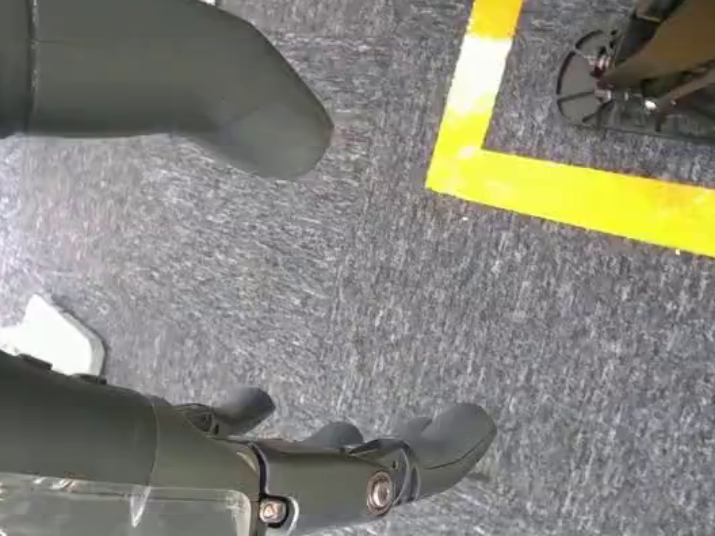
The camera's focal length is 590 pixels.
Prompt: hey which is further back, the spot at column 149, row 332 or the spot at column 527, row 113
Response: the spot at column 149, row 332

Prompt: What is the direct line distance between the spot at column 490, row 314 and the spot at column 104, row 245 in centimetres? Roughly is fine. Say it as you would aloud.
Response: sixty-five centimetres

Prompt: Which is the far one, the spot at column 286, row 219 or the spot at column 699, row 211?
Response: the spot at column 286, row 219

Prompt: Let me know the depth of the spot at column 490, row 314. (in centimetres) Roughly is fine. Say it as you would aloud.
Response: fifty-eight centimetres

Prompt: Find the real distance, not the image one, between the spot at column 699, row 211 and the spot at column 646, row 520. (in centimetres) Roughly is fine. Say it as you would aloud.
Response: twenty-six centimetres

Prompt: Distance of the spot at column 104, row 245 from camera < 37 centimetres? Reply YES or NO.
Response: NO

